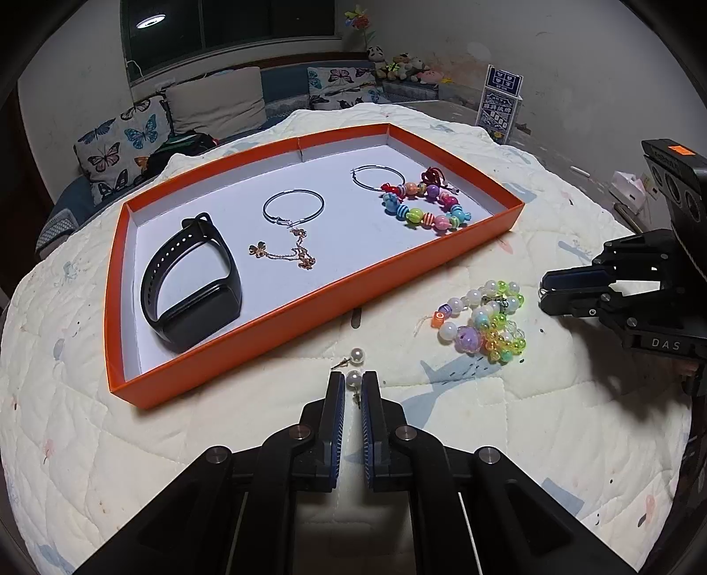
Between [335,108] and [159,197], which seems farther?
[335,108]

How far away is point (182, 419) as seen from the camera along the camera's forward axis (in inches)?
4.17

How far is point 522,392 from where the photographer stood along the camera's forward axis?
120 mm

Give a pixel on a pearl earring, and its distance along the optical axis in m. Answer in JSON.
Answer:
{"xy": [353, 379], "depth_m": 0.126}

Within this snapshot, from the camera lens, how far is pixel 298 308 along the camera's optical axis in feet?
0.380

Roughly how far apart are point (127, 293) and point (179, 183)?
11.8cm

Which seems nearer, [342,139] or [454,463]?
[454,463]

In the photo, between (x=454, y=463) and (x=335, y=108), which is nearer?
(x=454, y=463)

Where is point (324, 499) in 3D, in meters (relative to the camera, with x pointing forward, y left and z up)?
(0.092, 0.012, -0.079)

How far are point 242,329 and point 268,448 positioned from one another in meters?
0.052

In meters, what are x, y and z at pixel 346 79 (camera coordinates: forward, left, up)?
(1.486, 0.056, 1.687)

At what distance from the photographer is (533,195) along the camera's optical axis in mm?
232

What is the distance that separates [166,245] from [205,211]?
6.5 cm

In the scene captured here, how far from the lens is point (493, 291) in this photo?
0.157 metres

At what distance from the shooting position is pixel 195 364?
10.2cm

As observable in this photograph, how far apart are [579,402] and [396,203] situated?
0.187m

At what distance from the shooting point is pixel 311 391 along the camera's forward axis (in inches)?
4.77

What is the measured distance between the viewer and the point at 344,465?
0.101 meters
